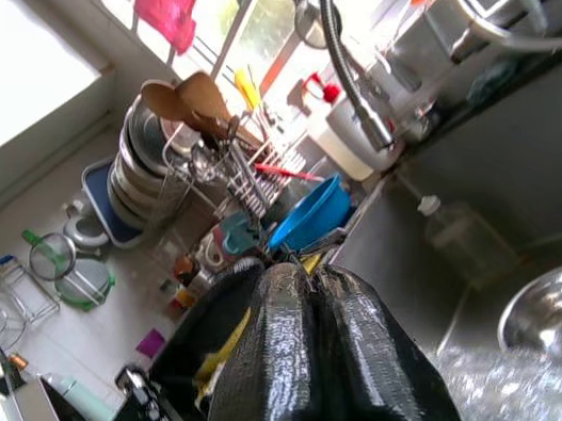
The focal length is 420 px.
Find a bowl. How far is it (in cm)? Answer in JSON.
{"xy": [321, 212], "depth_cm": 63.0}
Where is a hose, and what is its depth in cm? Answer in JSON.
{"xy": [484, 29], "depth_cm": 45.2}
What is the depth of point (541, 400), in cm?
14.6
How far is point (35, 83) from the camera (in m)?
0.916
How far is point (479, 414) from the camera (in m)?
0.158
